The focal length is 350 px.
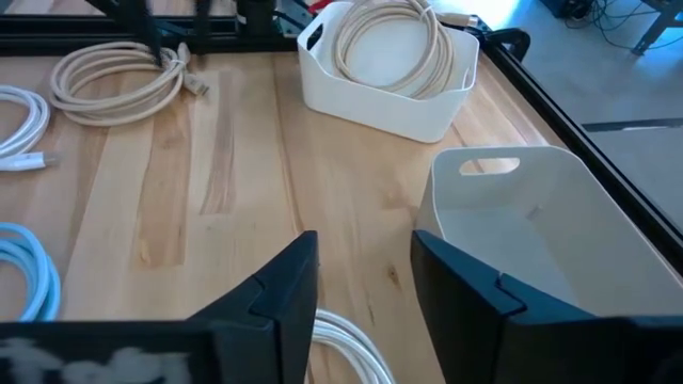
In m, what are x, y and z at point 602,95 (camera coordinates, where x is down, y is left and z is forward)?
(-0.609, -1.667, 2.187)

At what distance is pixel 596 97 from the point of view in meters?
2.159

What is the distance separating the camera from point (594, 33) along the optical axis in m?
2.751

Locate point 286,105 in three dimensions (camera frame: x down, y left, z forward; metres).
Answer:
(-0.107, 0.066, 0.432)

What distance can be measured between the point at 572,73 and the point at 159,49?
2.674 m

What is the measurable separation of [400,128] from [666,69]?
317.8cm

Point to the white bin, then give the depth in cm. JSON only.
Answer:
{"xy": [395, 107], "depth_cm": 38.7}

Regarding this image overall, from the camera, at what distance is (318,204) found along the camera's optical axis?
341mm

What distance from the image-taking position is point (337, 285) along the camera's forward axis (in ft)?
0.956

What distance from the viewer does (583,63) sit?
242.5 centimetres

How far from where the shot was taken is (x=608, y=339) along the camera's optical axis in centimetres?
4.2

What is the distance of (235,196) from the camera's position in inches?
13.25

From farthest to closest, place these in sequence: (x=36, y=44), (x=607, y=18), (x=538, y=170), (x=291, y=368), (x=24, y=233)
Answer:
1. (x=607, y=18)
2. (x=36, y=44)
3. (x=538, y=170)
4. (x=24, y=233)
5. (x=291, y=368)

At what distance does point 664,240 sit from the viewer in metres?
0.351

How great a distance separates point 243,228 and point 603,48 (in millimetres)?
3286

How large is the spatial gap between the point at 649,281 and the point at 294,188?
0.949 ft

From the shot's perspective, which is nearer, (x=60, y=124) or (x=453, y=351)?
(x=453, y=351)

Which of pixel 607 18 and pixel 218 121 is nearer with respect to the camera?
pixel 218 121
